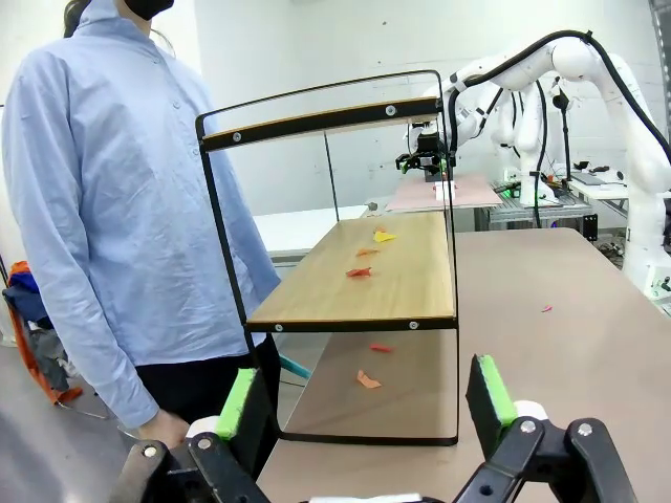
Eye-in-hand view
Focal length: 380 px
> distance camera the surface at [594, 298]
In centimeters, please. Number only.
59.1
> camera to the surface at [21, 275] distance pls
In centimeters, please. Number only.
150.2
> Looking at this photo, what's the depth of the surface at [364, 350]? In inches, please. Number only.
23.0
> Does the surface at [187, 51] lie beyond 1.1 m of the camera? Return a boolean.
true
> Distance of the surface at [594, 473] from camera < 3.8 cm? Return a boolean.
false
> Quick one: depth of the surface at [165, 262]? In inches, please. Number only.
19.0
